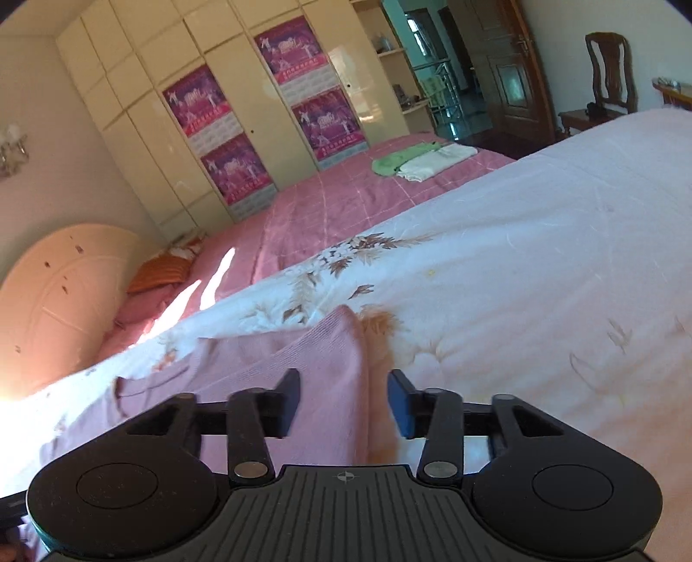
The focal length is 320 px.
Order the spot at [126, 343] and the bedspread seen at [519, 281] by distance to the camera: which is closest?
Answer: That would be the bedspread seen at [519, 281].
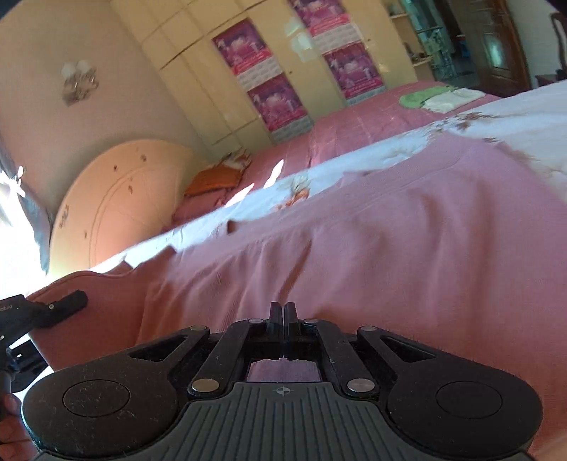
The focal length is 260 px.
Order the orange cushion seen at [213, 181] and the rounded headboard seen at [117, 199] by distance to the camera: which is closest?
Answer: That would be the rounded headboard.
